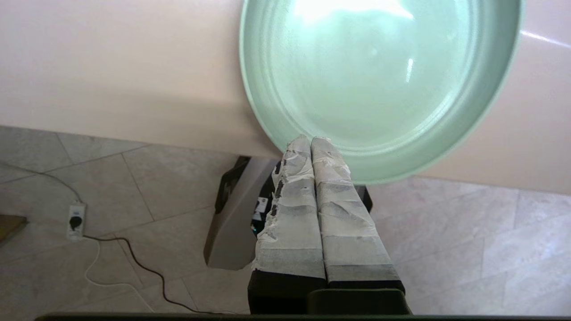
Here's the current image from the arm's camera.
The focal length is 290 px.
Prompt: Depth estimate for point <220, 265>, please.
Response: I'd estimate 1.083 m.

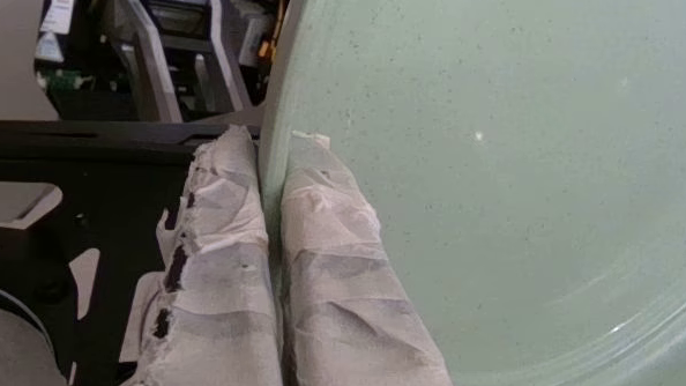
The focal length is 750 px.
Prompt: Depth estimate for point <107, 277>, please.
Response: I'd estimate 0.253 m.

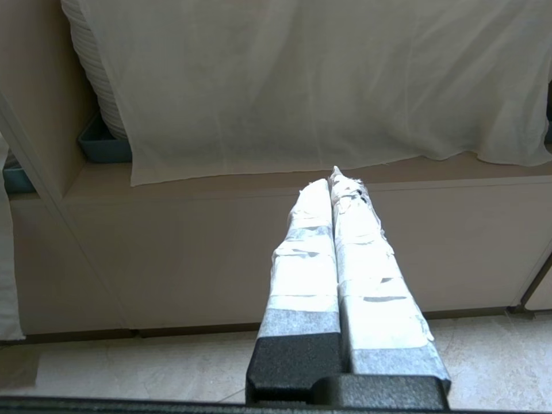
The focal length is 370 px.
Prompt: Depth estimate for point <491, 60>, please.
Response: I'd estimate 0.516 m.

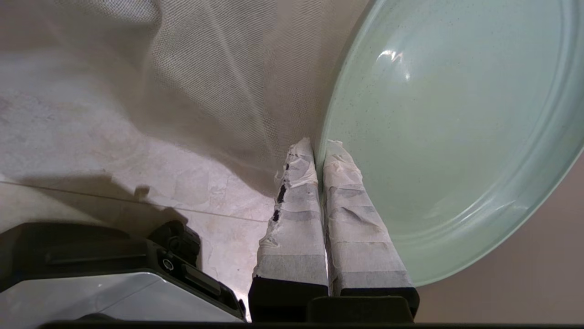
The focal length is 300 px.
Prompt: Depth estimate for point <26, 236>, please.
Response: I'd estimate 0.461 m.

